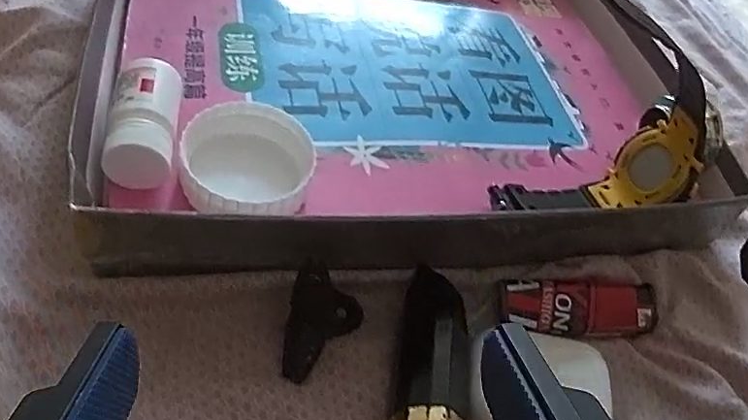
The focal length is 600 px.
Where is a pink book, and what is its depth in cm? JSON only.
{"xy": [382, 62], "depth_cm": 29.0}
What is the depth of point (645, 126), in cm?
25.3
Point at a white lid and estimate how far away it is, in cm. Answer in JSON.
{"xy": [248, 159], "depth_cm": 21.9}
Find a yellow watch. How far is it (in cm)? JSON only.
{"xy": [650, 170], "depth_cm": 24.2}
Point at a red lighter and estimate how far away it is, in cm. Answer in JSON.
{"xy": [576, 306], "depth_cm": 22.1}
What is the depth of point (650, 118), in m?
0.28
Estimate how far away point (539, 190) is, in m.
0.25
